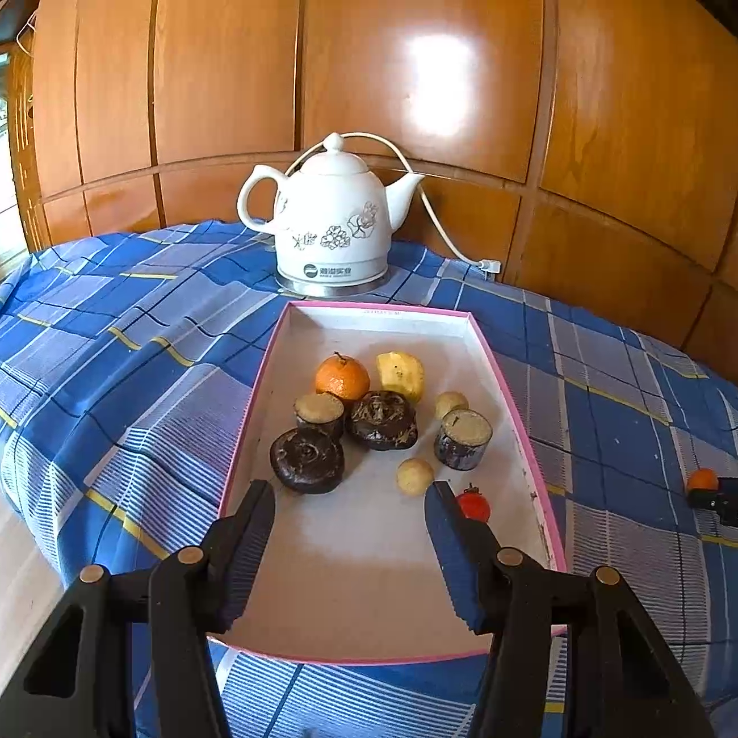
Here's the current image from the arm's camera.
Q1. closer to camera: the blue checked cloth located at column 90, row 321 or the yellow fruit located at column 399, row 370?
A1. The yellow fruit.

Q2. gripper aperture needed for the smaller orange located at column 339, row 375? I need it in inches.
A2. 1.6 inches.

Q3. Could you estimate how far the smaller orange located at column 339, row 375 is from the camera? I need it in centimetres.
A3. 25.2 centimetres.

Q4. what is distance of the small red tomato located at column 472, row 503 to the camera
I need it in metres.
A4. 0.186 metres.

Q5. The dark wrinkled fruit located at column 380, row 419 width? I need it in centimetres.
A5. 4.7 centimetres.

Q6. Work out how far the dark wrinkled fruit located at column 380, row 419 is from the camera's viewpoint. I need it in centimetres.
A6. 23.0 centimetres.

